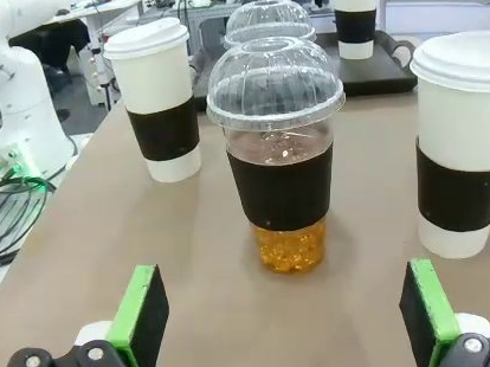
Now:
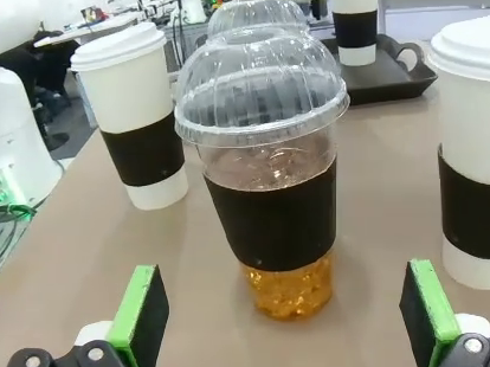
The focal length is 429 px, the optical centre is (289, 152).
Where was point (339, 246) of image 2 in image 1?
[332, 218]
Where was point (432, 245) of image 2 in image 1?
[410, 220]
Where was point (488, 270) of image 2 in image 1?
[455, 241]
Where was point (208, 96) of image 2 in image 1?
[237, 90]
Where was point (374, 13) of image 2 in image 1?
[373, 11]
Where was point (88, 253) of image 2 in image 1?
[111, 219]
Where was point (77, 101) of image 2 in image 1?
[78, 78]
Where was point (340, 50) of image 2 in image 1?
[340, 44]
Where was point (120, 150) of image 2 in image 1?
[143, 129]
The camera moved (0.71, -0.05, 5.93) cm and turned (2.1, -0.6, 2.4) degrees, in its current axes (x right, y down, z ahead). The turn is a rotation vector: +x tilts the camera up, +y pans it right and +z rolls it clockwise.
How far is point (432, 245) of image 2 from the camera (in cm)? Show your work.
Match in image 1: (410, 220)
Lens distortion: too large to triangulate
Depth by eye ≈ 31.0 cm
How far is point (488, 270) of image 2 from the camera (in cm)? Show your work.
Match in image 1: (455, 241)
Lens distortion: too large to triangulate
Depth by eye ≈ 25.2 cm
